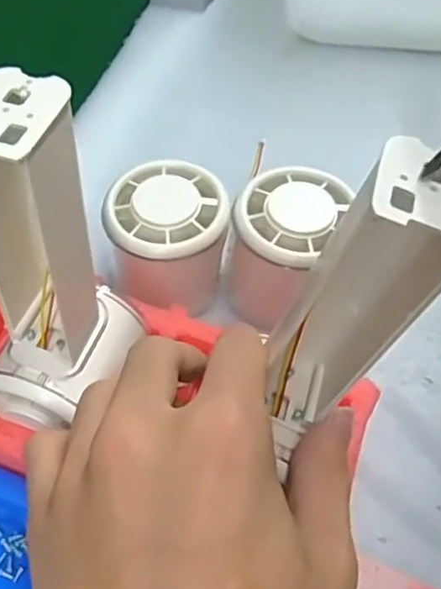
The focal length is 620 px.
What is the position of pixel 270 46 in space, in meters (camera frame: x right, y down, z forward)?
(0.031, -0.174, 0.474)

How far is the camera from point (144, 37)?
0.45 meters

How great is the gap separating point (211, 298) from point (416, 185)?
0.19 meters

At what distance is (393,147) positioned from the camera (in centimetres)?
15.9

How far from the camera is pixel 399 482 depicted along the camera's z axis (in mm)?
285

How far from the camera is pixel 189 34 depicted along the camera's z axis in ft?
1.50

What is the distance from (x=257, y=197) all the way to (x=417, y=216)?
160 mm

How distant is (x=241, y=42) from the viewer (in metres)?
0.47

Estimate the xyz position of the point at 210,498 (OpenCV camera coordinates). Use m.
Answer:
(-0.003, 0.048, 0.142)

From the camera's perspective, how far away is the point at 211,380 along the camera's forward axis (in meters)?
0.17

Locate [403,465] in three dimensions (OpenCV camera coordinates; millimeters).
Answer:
(81, 79, 290)

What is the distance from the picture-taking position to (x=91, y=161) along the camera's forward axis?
394mm

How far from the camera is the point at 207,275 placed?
33.8cm

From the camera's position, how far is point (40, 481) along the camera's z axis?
0.604 ft
